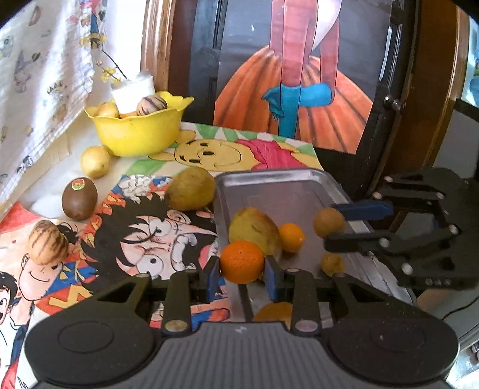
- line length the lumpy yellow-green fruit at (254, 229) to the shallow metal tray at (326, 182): 20.7 centimetres
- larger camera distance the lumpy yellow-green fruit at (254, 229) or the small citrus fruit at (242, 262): The lumpy yellow-green fruit
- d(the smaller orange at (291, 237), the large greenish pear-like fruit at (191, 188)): 12.9 centimetres
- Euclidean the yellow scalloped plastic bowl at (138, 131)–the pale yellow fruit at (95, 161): 8.8 centimetres
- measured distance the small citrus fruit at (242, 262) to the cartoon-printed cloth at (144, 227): 15.9 centimetres
